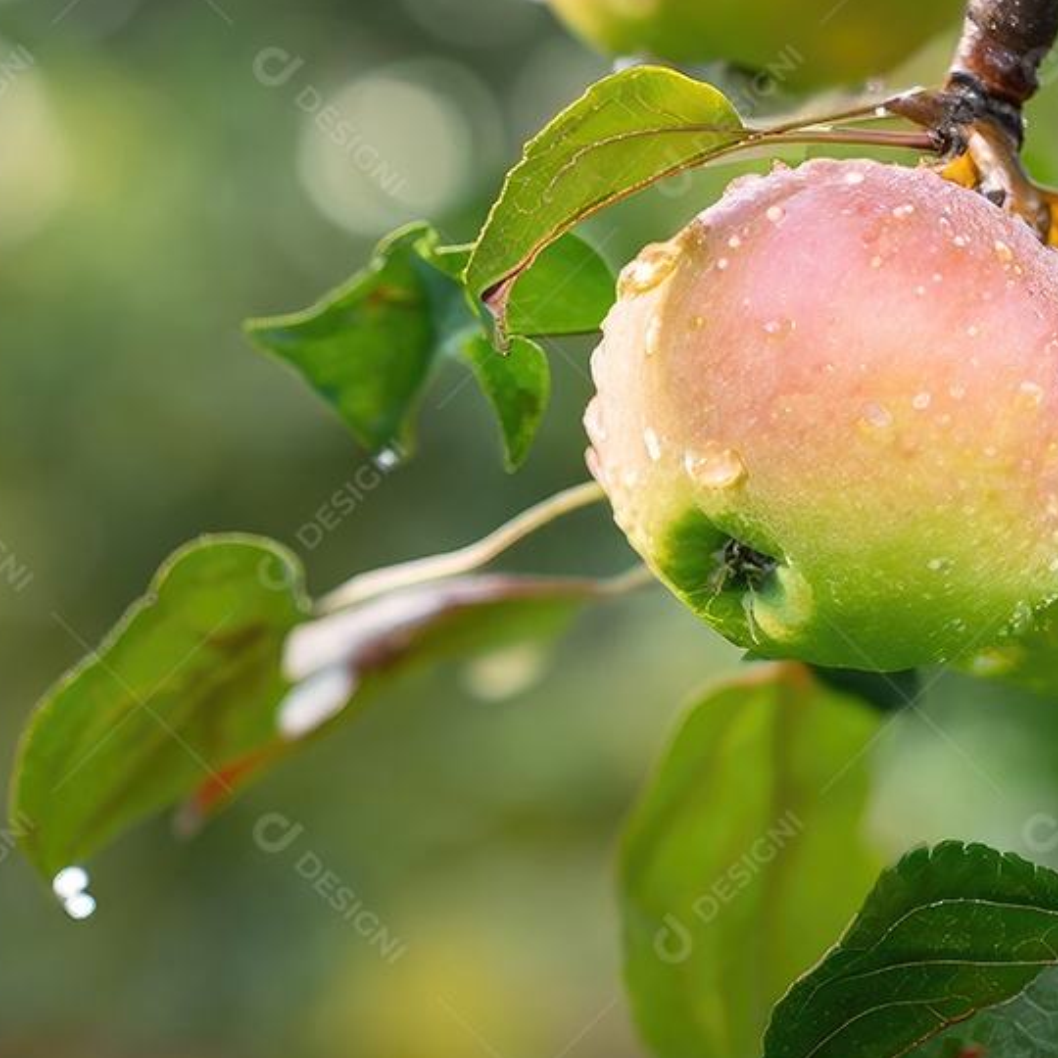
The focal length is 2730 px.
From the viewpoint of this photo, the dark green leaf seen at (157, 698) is 37.9 cm away.
